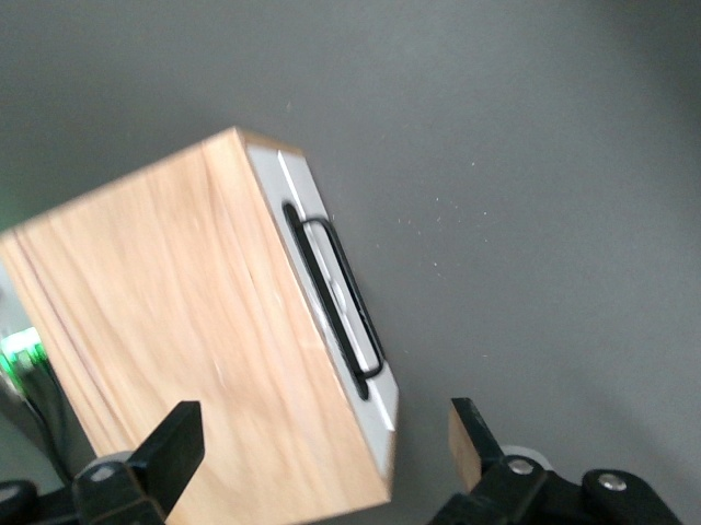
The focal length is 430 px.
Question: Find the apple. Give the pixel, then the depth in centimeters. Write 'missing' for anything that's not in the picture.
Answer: missing

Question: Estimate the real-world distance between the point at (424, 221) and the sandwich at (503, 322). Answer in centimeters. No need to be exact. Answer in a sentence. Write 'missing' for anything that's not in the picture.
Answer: missing

Question: Distance of the box at (187, 339) from the lens (centimeters)? No need to be exact. Answer in a sentence. Write 'missing' for anything that's not in the picture.
Answer: The depth at the box at (187, 339) is 37 cm.

